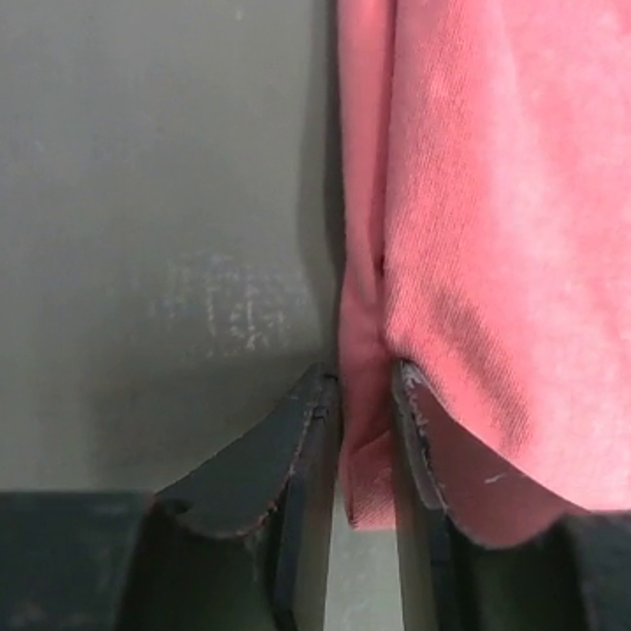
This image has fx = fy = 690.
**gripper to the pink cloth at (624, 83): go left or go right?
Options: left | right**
right

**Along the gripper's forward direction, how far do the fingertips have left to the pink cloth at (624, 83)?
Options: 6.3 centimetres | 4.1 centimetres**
6.3 centimetres

